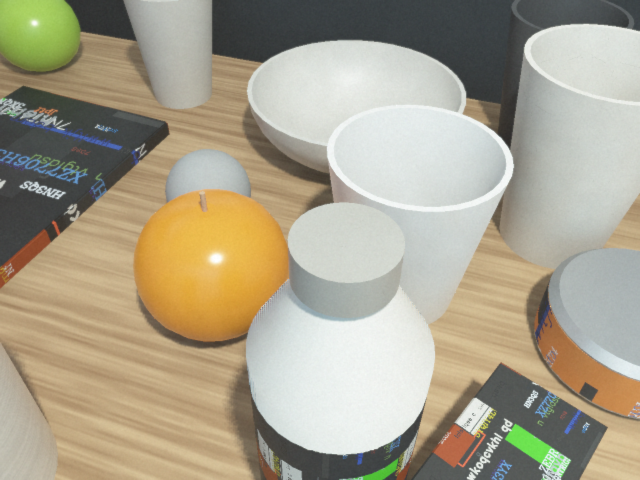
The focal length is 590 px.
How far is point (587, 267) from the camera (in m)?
0.294
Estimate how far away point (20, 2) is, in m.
0.464
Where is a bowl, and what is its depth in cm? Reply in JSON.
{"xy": [341, 91], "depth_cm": 46.2}
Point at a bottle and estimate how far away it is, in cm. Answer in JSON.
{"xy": [339, 354], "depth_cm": 15.4}
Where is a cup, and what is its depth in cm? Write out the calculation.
Pixel: (423, 175)
Endpoints: (371, 109), (476, 247)
Size in the image = √((476 − 371)² + (247 − 109)²) = 173 px
Physical size ≈ 8.6 cm
Distance = focal length × physical size ÷ size in the image = 590 × 8.6 ÷ 173 = 29.3 cm
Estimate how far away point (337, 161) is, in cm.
27.9
